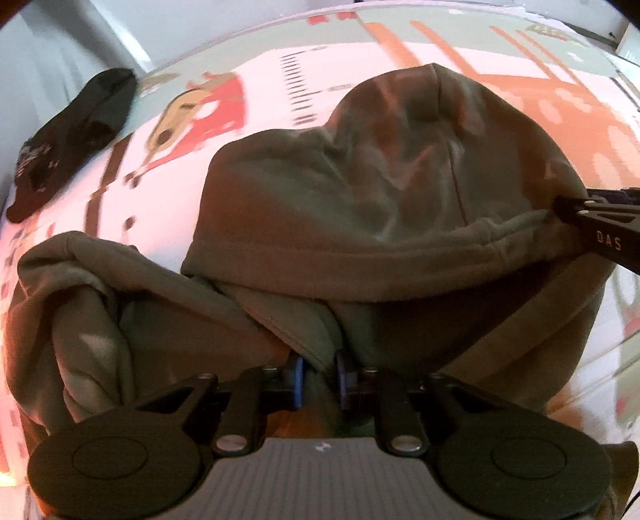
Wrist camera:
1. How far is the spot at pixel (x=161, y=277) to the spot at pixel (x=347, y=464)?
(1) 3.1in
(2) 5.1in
(2) 5.1in
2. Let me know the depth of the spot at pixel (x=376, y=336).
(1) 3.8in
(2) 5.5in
(2) 5.5in
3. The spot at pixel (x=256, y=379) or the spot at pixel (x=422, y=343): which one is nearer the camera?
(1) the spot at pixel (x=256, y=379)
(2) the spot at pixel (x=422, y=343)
(1) the spot at pixel (x=256, y=379)
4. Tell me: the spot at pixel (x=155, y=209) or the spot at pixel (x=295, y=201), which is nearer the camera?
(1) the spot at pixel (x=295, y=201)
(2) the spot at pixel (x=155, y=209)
(1) the spot at pixel (x=295, y=201)
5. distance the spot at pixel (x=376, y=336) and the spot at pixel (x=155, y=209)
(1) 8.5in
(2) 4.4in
(1) 8.5in
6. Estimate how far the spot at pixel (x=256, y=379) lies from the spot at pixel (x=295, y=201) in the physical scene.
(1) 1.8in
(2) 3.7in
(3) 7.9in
(2) 3.7in
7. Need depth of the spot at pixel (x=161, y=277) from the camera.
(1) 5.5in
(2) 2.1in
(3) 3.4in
(1) 5.5in
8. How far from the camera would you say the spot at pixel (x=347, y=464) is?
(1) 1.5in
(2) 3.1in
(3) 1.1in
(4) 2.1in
(4) 2.1in
